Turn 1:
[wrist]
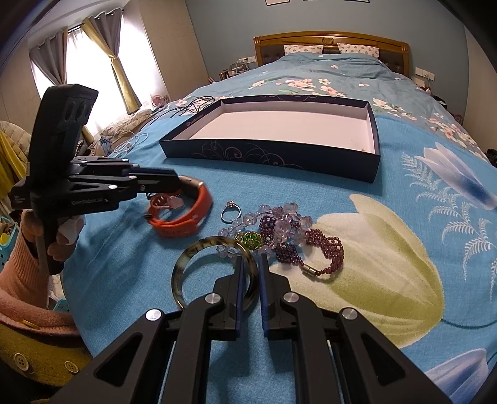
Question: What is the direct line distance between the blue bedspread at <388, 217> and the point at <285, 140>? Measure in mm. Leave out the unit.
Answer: 161

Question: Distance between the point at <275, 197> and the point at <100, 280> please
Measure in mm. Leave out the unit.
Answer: 197

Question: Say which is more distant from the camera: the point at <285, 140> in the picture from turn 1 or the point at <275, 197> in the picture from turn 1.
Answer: point at <285, 140> in the picture from turn 1

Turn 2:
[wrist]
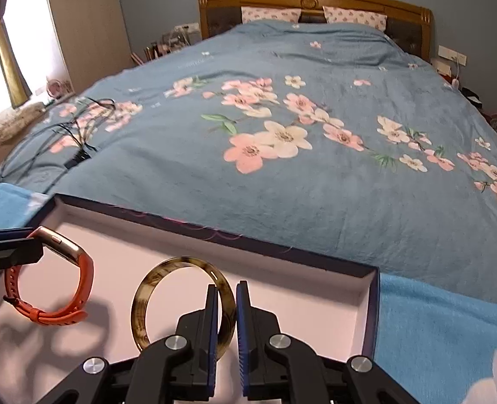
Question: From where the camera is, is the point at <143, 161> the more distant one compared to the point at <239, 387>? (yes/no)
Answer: yes

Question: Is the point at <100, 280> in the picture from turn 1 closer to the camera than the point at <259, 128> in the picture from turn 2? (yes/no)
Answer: yes

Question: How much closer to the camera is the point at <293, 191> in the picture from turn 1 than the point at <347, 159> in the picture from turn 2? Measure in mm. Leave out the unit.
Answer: 232

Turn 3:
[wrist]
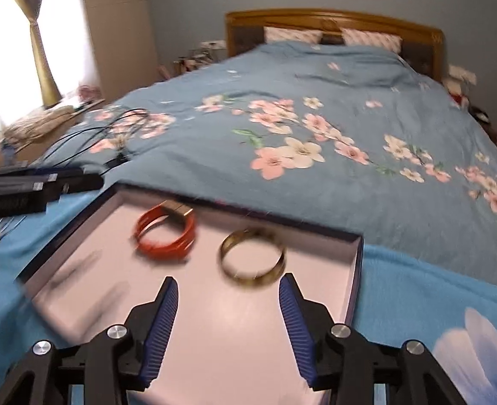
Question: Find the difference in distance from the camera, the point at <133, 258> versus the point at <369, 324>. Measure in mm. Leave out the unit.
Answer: 70

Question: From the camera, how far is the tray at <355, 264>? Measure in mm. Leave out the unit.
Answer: 203

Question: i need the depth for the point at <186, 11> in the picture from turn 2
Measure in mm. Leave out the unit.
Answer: 1872

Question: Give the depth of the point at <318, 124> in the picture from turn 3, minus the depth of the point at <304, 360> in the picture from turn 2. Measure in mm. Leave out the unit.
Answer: 603

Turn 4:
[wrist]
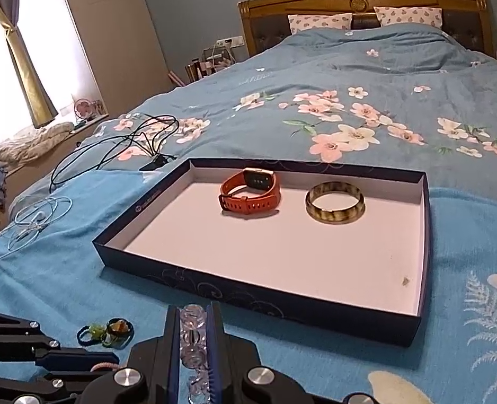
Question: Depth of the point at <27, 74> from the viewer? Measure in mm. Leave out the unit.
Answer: 1971

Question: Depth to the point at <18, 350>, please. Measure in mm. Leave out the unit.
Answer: 166

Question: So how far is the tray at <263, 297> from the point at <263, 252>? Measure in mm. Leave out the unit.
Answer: 75

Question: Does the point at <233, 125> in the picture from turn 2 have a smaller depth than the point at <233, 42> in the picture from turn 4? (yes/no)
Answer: yes

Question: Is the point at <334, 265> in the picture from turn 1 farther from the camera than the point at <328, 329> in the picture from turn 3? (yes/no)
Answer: yes

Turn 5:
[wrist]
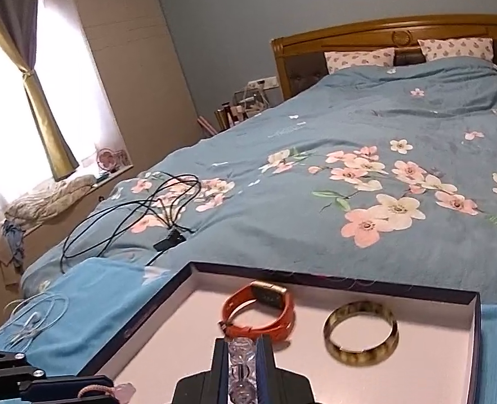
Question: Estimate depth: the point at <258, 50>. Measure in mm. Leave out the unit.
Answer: 2433

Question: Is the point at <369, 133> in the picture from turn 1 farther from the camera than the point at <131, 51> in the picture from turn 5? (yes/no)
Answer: no

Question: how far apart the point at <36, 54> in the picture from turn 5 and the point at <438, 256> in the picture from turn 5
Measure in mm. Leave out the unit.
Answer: 2764

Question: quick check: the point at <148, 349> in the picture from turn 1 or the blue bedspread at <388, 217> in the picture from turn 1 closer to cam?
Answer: point at <148, 349> in the picture from turn 1

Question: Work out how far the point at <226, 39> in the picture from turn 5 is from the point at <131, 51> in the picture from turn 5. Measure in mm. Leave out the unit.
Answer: 743

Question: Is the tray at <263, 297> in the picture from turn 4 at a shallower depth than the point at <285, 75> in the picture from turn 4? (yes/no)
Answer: yes

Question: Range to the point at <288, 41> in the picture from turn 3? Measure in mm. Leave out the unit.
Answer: 1643

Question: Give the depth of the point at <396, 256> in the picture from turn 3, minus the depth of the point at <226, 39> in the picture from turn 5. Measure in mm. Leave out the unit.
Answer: -2311

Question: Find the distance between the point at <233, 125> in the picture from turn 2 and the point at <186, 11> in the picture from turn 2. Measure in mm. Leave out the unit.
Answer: 2188

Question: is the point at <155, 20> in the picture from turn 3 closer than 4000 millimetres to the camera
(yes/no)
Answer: yes

